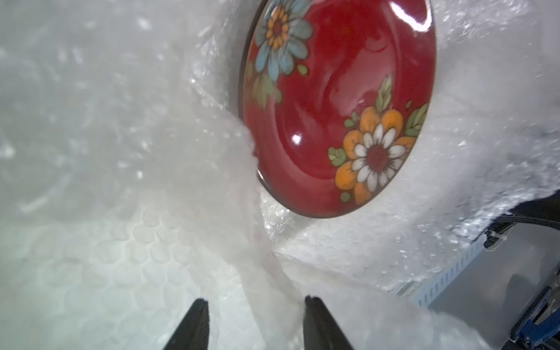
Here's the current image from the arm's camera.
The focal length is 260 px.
What's the camera's distance to point (184,41)? Roughly is fine. 126 millimetres.
Using depth, how far is point (184,41) from point (31,278)? Roughly is fine. 135 millimetres.
Point (138,23) closer than 200 millimetres to the lens? Yes.
Point (31,278) — depth? Roughly is fine. 123 millimetres.
What's the range from the camera to point (154,212)? Roughly is fine. 145 millimetres.
Point (133,74) to point (459,119), how far? Roughly is fine. 293 millimetres.
Out of point (133,74) and point (396,74), which is closer in? Point (133,74).
Camera-to-point (459,119) range? Roughly is fine. 273 millimetres.
